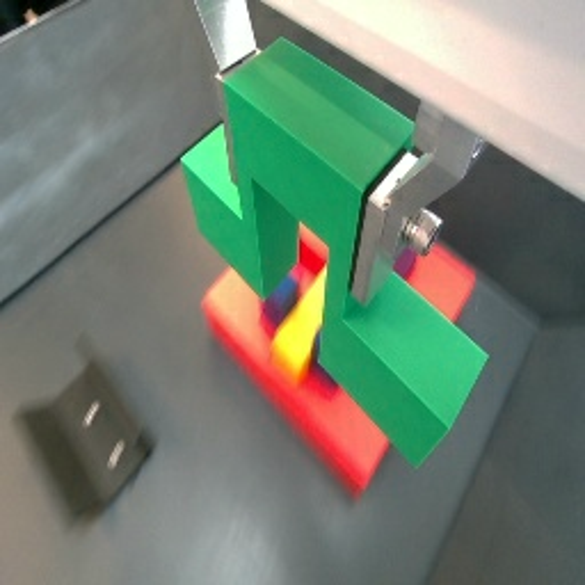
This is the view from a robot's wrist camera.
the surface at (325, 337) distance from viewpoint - 16.6 cm
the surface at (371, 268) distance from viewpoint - 11.7 cm
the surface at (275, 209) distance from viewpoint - 16.9 cm
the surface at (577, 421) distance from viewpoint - 34.8 cm
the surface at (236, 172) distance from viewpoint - 15.4 cm
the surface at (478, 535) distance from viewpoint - 33.6 cm
